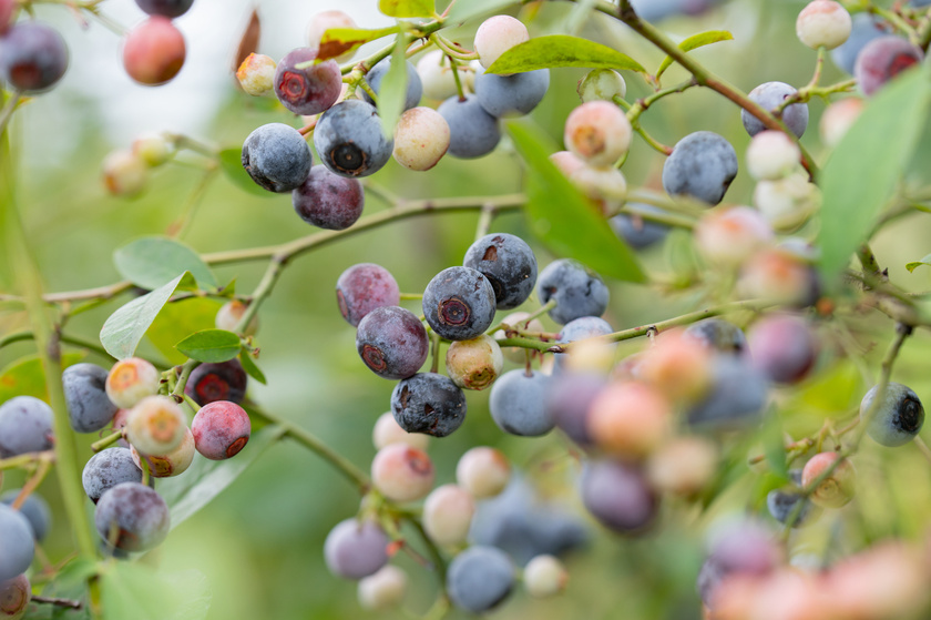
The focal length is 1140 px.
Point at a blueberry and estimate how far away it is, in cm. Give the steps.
Pixel: (353, 139)
Endpoints: (329, 109), (377, 171)
Span in pixels = √((377 − 329)² + (171 − 109)²) = 78 px
Physical span ≈ 1.4 cm
Distance from the camera = focal length × physical span ÷ span in pixels = 1140 × 1.4 ÷ 78 = 20.5 cm
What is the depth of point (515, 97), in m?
0.221
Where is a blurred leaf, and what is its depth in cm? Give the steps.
Pixel: (569, 213)
Endpoints: (508, 123), (627, 281)
Span in pixels = √((627 − 508)² + (281 − 123)²) = 198 px
Physical span ≈ 2.7 cm
Distance from the camera = focal length × physical span ÷ span in pixels = 1140 × 2.7 ÷ 198 = 15.5 cm
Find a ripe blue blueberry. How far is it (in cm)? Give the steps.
Pixel: (701, 168)
Endpoints: (664, 189), (733, 148)
Span in pixels = √((733 − 664)² + (189 − 148)²) = 80 px
Physical span ≈ 1.4 cm
Distance from the camera = focal length × physical span ÷ span in pixels = 1140 × 1.4 ÷ 80 = 19.9 cm
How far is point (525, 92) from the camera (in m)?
0.220
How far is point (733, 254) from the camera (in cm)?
15.1
